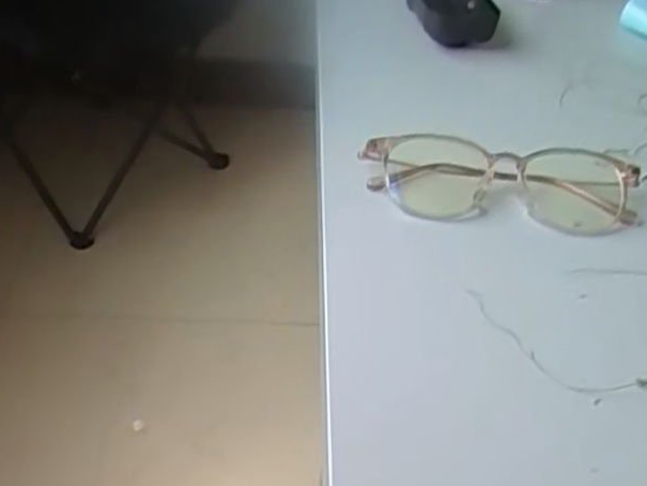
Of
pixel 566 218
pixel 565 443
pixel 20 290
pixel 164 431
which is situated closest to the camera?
pixel 565 443

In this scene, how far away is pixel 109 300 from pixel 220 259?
19.4cm

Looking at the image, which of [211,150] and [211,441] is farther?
[211,150]

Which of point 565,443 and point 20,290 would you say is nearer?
point 565,443

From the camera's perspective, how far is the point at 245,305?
120.6 centimetres

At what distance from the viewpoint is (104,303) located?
48.67 inches

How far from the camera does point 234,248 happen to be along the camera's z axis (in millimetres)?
1260

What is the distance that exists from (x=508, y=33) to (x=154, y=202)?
1.070 metres

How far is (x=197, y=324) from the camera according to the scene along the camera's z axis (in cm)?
118.9

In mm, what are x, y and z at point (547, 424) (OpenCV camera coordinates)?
(78, 63, 264)

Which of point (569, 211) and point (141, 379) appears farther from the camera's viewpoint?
point (141, 379)

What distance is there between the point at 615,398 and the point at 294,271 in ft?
3.158

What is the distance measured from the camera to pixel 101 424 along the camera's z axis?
3.905 feet

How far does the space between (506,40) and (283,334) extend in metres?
0.801

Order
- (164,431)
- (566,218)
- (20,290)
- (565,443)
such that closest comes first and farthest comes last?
1. (565,443)
2. (566,218)
3. (164,431)
4. (20,290)

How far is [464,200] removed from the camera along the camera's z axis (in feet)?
1.174

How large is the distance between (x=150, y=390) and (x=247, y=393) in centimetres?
15.3

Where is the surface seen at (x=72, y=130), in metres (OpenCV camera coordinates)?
(-0.447, -0.201, 1.337)

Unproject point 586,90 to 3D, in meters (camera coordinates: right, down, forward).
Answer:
(0.156, -0.090, 0.448)

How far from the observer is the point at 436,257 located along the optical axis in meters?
0.334

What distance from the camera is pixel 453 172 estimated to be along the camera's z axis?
37.4cm

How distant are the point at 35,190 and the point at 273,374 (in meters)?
0.612

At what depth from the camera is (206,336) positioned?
119.1 centimetres
